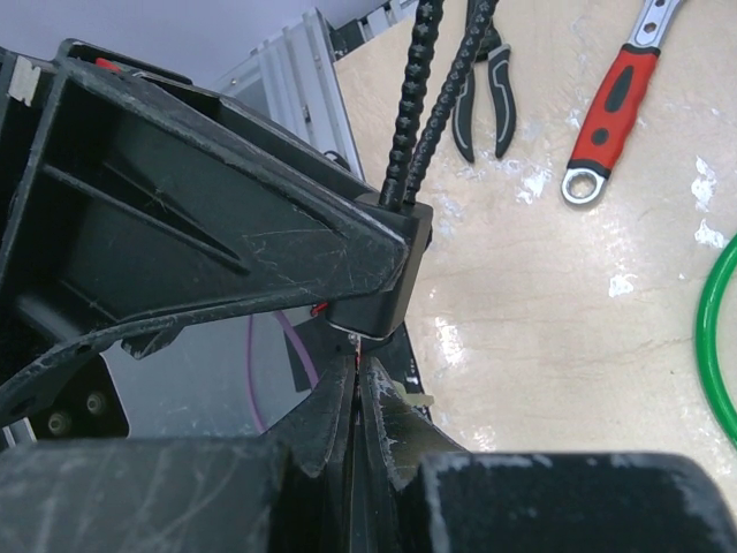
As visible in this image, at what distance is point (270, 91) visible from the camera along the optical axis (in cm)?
59.4

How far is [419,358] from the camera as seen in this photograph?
452mm

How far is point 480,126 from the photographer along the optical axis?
1.517ft

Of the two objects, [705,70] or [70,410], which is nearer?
[70,410]

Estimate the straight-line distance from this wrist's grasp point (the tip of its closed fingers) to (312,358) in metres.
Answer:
0.36

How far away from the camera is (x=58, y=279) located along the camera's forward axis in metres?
0.13

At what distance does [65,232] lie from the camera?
0.12 meters

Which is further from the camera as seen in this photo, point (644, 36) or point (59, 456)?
point (644, 36)

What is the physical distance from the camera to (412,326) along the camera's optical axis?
1.512 feet

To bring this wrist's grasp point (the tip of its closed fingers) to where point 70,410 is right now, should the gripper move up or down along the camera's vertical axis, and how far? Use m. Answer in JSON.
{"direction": "down", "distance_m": 0.023}

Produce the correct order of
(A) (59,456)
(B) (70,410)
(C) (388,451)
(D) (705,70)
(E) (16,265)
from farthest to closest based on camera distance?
(D) (705,70) → (B) (70,410) → (E) (16,265) → (C) (388,451) → (A) (59,456)

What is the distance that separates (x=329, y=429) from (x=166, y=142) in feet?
0.24

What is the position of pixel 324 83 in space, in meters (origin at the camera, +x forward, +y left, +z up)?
(0.556, 0.049, 0.214)

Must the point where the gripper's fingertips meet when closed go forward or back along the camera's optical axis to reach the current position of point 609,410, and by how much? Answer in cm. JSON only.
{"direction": "forward", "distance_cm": 22.5}

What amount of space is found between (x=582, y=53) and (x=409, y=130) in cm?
39.7

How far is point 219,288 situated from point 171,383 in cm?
51.8

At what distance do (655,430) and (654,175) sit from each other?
0.629 feet

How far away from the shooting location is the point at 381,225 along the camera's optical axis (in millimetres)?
111

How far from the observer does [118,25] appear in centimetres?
55.1

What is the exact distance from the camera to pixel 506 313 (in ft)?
1.39

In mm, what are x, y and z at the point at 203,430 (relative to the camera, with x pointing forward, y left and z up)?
(546, 183, -170)

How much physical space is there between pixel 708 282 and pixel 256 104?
19.66 inches

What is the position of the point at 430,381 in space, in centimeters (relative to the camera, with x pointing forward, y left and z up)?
(44.3, -5.4, -9.4)

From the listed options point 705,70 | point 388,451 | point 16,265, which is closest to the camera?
point 388,451

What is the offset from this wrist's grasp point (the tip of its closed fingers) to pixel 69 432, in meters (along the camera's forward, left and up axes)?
(0.036, 0.109, -0.030)

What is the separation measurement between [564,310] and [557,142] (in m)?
0.14

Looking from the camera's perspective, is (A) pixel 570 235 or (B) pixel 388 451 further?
(A) pixel 570 235
